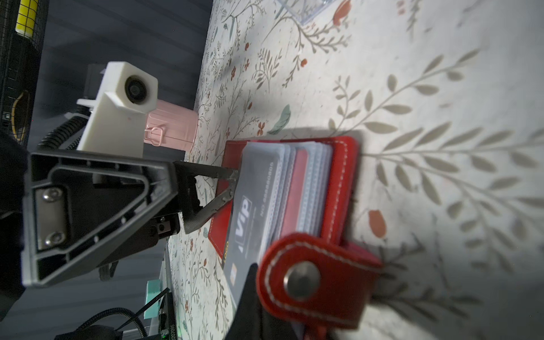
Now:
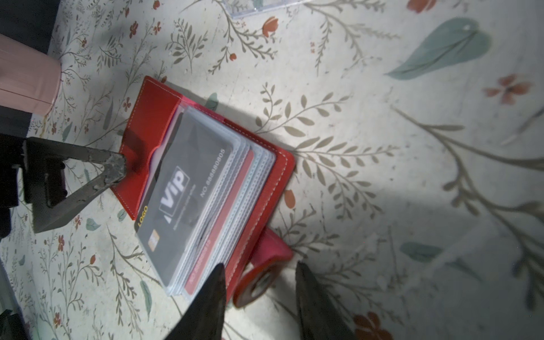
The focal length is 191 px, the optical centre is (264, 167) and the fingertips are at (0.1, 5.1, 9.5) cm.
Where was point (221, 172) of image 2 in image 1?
[273, 185]
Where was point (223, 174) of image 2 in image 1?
[275, 186]
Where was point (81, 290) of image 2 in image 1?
[198, 287]
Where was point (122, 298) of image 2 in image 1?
[219, 303]
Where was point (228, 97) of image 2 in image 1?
[300, 105]
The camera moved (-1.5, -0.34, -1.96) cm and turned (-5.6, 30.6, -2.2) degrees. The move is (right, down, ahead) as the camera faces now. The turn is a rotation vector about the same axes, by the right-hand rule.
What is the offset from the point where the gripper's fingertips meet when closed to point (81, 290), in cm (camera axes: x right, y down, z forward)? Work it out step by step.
Same point in image 1: (198, 287)
Lens distortion: small
Without the rotation = (198, 287) rotated by (5.6, -30.6, 2.2) degrees = (44, 302)
Parallax in x = 44 - 81 = -37 px
Pixels from centre = 44 - 264 = -220 px
Depth = (focal length * move right - pixels from centre * move ahead) / parallax = (191 * (-1.5) - (-220) * (-1.96)) / (-37) = (-286.5 - 431.2) / (-37) = -717.7 / (-37) = 19.4 cm
Right of the camera: about -18.6 cm
Down from the camera: about 11.8 cm
From the fingertips = (right, down, depth) - fingertips = (-18.6, 11.8, 19.4) - (0.1, 5.1, 9.5) = (-18.7, 6.7, 9.9) cm
If I closed now, would that point be between the fingertips? no
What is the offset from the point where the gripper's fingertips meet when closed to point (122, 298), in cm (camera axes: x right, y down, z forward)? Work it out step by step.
Same point in image 1: (219, 303)
Lens distortion: small
Without the rotation = (219, 303) rotated by (5.6, -30.6, 2.2) degrees = (83, 312)
Parallax in x = 83 - 122 = -39 px
Pixels from centre = 83 - 264 = -181 px
Depth = (focal length * move right - pixels from centre * move ahead) / parallax = (191 * (-1.5) - (-181) * (-1.96)) / (-39) = (-286.5 - 354.76) / (-39) = -641.26 / (-39) = 16.4 cm
Right of the camera: about -12.2 cm
Down from the camera: about 10.5 cm
From the fingertips = (right, down, depth) - fingertips = (-12.2, 10.5, 16.4) - (0.1, 5.1, 9.5) = (-12.3, 5.4, 6.9) cm
If I closed now, would that point be between the fingertips? no
